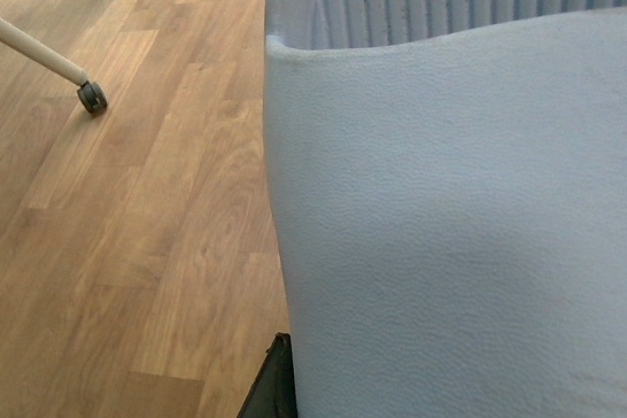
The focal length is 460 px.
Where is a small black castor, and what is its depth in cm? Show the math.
Position in the image: (92, 97)
Opposite edges: (84, 84), (101, 110)
Size in pixels = √((101 - 84)² + (110 - 84)²) = 31 px
Actual size ≈ 6.4 cm
Distance from the camera = focal length × actual size / size in pixels = 460 × 6.4 / 31 = 95.0 cm
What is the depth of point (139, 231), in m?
0.720
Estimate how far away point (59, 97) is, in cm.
100.7
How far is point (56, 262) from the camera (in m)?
0.716
